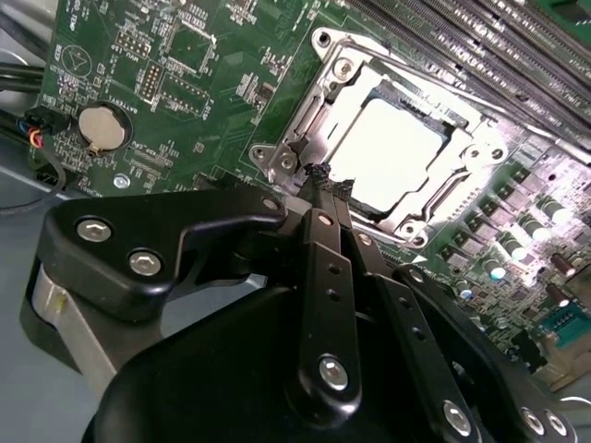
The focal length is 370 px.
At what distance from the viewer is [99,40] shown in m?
0.15

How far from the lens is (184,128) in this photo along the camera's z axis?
0.17m

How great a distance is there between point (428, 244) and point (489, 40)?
0.10 m

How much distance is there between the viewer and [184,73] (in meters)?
0.15

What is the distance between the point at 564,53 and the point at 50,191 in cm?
22.4

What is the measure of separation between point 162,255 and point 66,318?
0.071 feet

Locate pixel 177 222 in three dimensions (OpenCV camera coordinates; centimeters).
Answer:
(-2.7, 0.1, 8.6)

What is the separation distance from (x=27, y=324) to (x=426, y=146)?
5.93 inches

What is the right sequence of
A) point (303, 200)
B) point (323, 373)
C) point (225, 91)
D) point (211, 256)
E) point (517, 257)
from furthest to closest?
point (517, 257) → point (225, 91) → point (303, 200) → point (211, 256) → point (323, 373)

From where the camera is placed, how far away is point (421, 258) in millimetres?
198

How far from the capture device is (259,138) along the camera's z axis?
6.55 inches

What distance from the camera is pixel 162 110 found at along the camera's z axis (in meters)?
0.16

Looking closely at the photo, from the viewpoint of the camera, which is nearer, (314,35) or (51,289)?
(51,289)

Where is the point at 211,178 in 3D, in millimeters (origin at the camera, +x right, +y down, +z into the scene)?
(-40, -20, 177)

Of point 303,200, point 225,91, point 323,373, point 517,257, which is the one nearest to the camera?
point 323,373

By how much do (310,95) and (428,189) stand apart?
0.230 ft

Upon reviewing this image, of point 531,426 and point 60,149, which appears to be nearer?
point 531,426

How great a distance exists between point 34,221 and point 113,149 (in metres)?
0.04

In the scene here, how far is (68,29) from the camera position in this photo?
146mm

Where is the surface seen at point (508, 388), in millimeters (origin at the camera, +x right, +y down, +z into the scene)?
(48, 38, 82)

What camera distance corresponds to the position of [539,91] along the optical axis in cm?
15.1

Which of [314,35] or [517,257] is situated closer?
[314,35]

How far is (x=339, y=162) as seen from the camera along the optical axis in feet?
0.54
